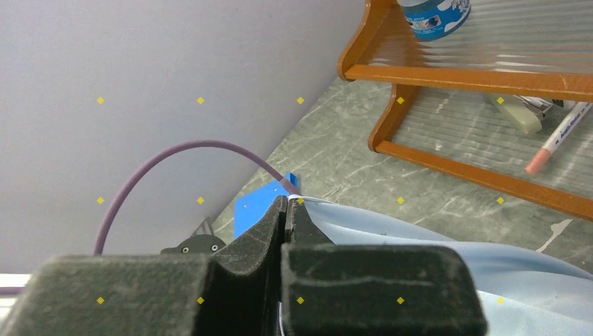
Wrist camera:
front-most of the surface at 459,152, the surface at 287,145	The surface at 459,152
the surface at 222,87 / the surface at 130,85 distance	16.5 centimetres
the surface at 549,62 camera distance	25.5 centimetres
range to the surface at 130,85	53.5 centimetres
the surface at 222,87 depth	61.3 centimetres
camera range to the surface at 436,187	42.6 centimetres
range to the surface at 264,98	66.3 centimetres
